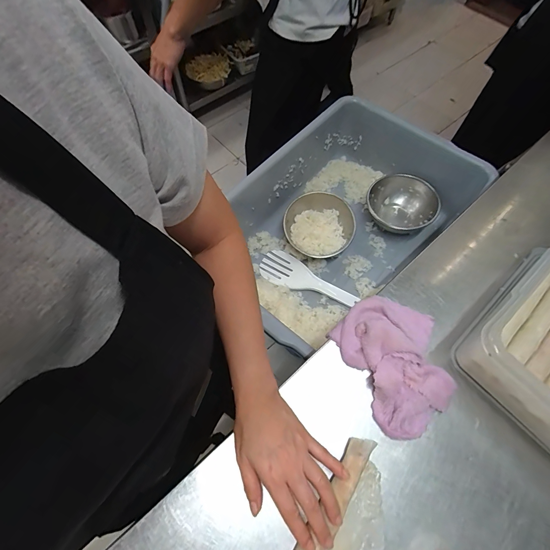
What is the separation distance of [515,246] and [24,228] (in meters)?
0.626

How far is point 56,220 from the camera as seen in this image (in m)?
0.151

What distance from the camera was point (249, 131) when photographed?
3.376 ft

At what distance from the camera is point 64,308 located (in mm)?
159

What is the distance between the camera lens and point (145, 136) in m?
0.198

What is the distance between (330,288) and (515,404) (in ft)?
1.353

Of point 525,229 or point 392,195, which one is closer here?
point 525,229

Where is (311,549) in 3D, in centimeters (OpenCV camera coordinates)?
(3.8, 27.9, 31.3)

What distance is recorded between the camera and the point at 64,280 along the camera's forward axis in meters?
0.157

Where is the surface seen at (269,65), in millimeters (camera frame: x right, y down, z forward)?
(-16, -563, 830)

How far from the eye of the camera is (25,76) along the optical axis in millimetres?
139

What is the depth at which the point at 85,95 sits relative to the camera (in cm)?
16.0

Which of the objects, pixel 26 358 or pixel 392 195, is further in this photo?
pixel 392 195

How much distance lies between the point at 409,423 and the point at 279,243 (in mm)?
511

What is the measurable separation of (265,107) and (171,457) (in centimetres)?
94.2

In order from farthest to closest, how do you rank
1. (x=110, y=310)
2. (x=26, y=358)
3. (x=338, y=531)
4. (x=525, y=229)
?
(x=525, y=229)
(x=338, y=531)
(x=110, y=310)
(x=26, y=358)

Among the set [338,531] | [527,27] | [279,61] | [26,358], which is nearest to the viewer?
[26,358]

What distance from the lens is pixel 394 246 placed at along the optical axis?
0.793 metres

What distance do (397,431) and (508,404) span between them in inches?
5.56

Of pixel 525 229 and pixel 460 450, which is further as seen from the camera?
pixel 525 229

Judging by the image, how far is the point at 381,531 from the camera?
0.336 meters

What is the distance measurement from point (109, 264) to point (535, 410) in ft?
1.452

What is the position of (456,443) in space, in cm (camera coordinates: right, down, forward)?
(22.3, 20.6, 37.9)
